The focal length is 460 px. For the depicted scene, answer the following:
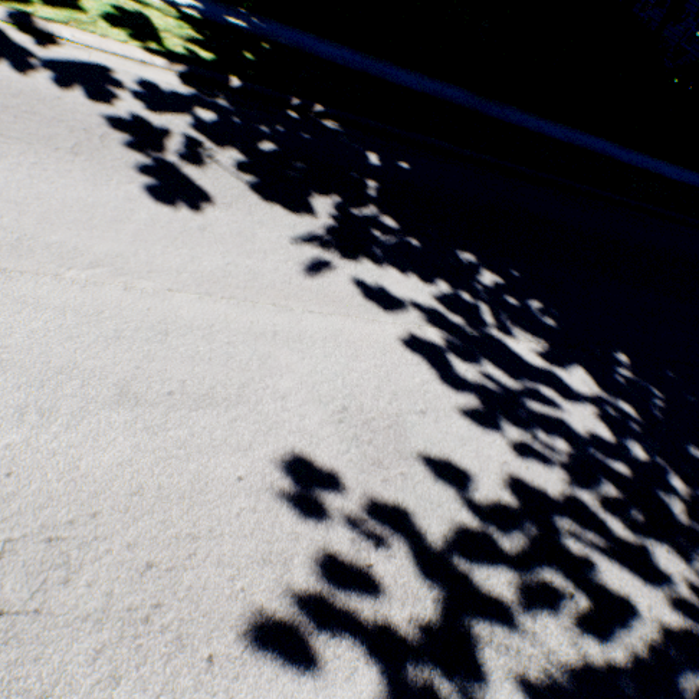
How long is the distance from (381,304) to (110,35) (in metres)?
5.59

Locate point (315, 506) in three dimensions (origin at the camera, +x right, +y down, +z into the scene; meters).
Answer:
(-0.26, 1.20, 3.50)

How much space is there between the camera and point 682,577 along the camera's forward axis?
14.2 ft

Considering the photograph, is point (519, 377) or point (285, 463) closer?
point (285, 463)

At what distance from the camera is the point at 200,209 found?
16.7 ft

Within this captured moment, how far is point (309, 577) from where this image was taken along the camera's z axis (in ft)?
10.4

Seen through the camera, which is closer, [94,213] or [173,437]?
[173,437]

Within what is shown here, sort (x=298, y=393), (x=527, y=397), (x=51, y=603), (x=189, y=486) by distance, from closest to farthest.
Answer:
(x=51, y=603) < (x=189, y=486) < (x=298, y=393) < (x=527, y=397)

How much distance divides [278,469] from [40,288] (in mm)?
2474

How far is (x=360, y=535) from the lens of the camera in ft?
11.4

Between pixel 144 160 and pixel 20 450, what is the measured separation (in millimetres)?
3621

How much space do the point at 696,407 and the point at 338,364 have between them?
5.08 meters

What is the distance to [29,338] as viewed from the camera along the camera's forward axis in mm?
3485

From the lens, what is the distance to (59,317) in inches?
145

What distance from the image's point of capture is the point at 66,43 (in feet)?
20.3

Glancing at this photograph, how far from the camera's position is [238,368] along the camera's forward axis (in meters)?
3.99

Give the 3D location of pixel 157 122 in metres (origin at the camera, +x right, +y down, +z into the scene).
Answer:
(-2.43, -2.86, 5.79)

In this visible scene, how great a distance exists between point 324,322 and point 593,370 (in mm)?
3577

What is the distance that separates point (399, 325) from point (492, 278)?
80.4 inches

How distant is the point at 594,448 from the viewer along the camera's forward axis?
4988mm

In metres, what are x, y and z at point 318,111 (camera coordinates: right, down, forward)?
(-0.50, -3.86, 7.47)

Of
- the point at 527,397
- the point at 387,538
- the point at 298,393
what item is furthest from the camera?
the point at 527,397
